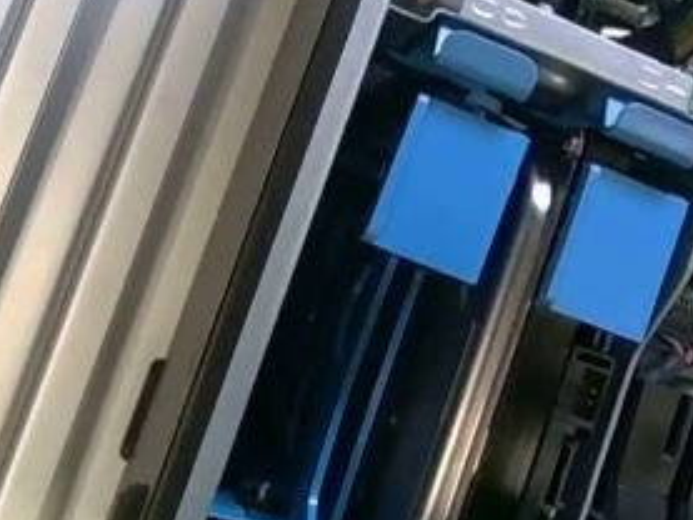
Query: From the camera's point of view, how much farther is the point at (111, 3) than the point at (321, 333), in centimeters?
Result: 11.5
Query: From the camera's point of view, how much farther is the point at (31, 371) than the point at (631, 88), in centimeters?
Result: 14.4
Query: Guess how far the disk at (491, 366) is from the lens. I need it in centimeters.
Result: 17.0
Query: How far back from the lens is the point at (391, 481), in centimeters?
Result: 17.9
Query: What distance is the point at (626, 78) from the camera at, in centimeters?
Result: 16.5
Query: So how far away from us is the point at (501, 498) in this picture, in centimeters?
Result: 17.0
